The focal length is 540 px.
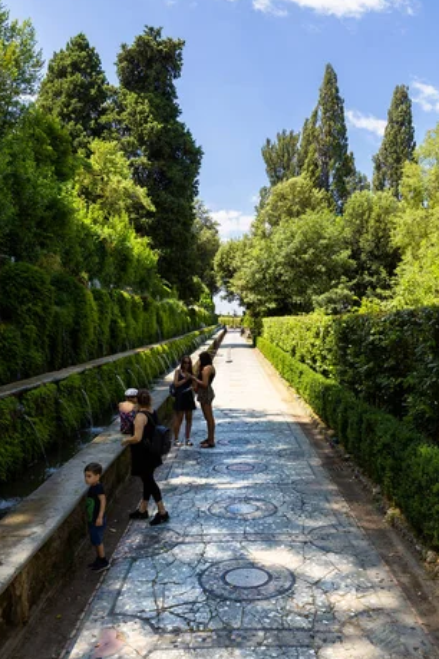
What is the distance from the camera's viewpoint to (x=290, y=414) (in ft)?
41.6

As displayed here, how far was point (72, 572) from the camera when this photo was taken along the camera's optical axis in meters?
4.91

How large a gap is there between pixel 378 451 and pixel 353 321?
121 inches

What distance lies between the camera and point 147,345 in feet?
71.6

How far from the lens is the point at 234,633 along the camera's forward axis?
12.2ft

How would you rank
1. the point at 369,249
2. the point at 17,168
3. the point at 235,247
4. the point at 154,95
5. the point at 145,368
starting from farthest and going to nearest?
the point at 235,247
the point at 369,249
the point at 154,95
the point at 145,368
the point at 17,168

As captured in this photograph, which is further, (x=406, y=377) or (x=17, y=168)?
(x=17, y=168)

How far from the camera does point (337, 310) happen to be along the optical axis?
106ft

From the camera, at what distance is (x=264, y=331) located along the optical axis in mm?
32861

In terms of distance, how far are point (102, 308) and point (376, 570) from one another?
12.1m

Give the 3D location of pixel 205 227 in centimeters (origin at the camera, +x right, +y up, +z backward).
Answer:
(-176, 1341, -6971)

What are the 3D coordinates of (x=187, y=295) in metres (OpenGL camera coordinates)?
(-2.39, 2.54, -40.15)

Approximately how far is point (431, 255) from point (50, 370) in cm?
1599

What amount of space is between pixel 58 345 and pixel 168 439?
139 inches

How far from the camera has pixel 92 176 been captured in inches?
1056

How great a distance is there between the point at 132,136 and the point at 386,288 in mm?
20503

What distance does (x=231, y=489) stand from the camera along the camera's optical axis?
6.97 m

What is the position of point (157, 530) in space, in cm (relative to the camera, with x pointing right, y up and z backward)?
(-64, -207, -567)

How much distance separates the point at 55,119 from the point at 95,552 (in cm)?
1901

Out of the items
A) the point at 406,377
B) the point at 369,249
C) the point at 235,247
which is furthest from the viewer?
the point at 235,247

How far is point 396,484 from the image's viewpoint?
19.1 ft

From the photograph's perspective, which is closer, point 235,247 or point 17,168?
point 17,168

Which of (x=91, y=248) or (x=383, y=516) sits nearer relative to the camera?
(x=383, y=516)
